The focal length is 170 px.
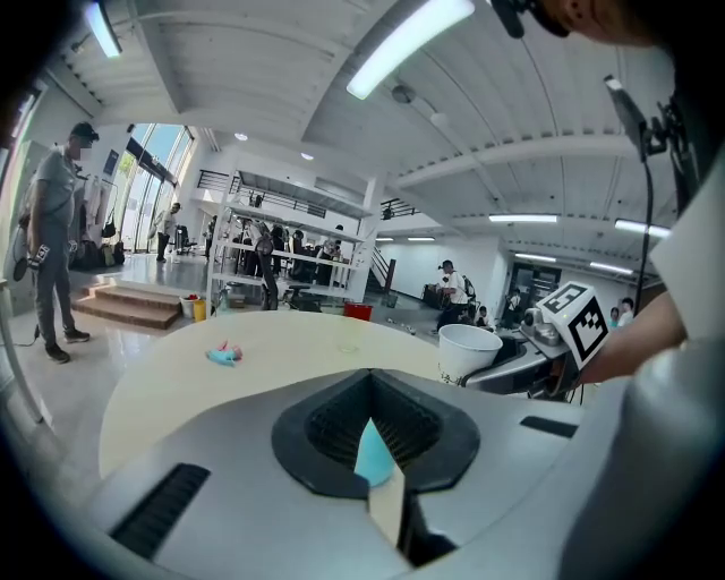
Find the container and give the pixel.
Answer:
(373,453)

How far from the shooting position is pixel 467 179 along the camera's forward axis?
233.3cm

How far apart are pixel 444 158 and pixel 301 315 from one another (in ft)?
9.162

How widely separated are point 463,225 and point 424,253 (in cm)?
164.0

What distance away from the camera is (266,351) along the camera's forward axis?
420 mm

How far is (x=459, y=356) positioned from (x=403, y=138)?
8.995 ft

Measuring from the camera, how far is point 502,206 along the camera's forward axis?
2.672m

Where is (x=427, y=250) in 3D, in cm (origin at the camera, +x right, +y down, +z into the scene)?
(194.4, -119.3, 521.7)

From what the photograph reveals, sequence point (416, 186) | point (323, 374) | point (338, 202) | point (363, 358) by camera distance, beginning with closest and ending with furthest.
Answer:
point (323, 374) < point (363, 358) < point (338, 202) < point (416, 186)

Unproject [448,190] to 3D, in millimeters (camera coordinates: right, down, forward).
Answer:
(1590, -1909, 2898)

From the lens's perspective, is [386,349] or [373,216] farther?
[373,216]

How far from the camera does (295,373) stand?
0.371 metres

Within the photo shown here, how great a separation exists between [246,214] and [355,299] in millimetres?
1981

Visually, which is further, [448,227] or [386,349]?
[448,227]

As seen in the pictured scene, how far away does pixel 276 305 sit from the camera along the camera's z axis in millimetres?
1381

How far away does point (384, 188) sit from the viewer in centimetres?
306.2

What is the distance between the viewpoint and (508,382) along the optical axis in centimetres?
13.3

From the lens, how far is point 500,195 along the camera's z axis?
2.290 metres
